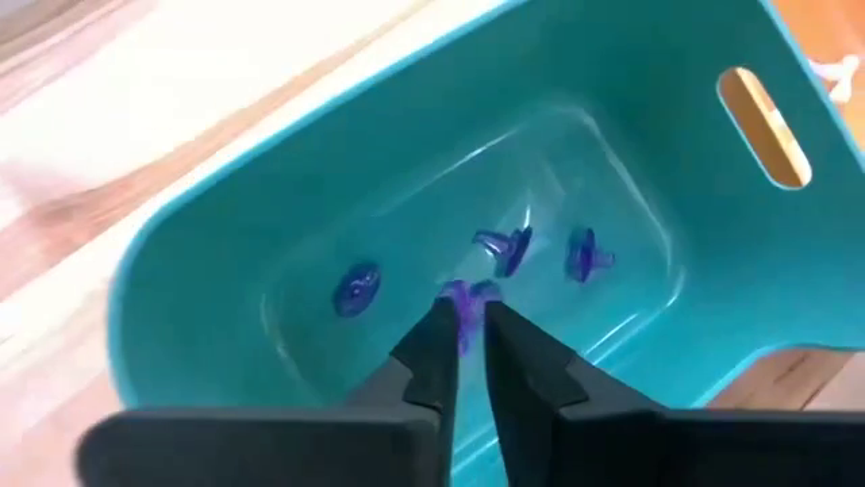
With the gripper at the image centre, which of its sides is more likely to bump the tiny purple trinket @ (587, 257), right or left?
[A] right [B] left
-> [A]
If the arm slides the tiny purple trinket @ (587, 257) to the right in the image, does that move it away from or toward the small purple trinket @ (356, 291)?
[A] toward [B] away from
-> [B]
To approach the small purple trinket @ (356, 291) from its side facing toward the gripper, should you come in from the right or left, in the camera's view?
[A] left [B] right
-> [B]
